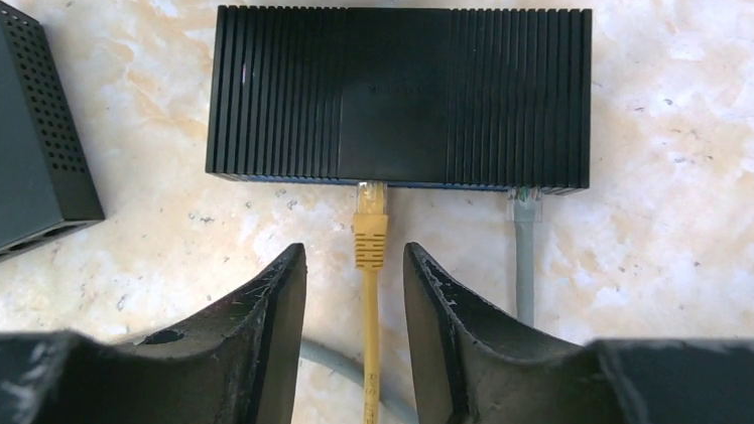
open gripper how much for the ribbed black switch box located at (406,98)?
6.5 cm
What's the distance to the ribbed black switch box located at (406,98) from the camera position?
15.9 cm
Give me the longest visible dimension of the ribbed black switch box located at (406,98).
13.7 cm
